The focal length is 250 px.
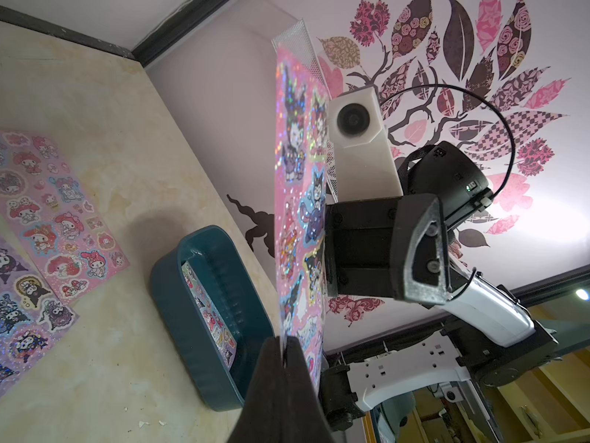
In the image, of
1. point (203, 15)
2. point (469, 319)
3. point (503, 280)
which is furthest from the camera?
point (503, 280)

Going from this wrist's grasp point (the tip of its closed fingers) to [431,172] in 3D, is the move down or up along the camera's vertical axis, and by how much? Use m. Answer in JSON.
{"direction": "up", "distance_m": 0.090}

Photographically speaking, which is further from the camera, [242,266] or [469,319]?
[242,266]

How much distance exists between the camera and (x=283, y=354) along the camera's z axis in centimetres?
8.4

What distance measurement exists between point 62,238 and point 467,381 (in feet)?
1.939

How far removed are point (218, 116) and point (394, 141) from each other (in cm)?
46.2

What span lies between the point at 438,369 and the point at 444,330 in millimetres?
67

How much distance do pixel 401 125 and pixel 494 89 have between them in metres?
0.214

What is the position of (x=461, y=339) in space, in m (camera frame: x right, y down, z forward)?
(0.276, 0.185, 0.445)

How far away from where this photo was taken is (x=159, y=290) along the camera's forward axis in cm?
31.0

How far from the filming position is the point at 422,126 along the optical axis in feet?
2.105

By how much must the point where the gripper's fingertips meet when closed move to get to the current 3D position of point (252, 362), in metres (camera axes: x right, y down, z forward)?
(-0.070, 0.182, 0.338)

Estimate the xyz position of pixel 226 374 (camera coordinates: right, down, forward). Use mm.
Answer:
(-86, 176, 306)

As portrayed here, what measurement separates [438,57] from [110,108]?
0.691 m

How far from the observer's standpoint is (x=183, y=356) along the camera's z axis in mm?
322

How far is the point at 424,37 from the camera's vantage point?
1.876 feet

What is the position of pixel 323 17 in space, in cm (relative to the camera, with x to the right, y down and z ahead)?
(6.2, -43.7, 55.6)

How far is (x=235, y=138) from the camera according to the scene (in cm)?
64.6

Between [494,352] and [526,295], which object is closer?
[494,352]

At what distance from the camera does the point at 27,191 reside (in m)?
0.226

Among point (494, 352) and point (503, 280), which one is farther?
point (503, 280)

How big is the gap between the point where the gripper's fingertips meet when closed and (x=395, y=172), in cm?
14.4

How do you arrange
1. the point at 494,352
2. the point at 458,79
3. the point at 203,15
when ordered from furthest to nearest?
1. the point at 458,79
2. the point at 203,15
3. the point at 494,352

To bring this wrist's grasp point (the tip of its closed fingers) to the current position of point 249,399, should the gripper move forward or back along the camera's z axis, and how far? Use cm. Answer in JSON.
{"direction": "back", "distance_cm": 3.1}

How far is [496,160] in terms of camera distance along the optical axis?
672mm

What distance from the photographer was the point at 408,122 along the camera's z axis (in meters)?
0.638

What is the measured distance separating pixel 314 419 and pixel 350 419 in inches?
19.68
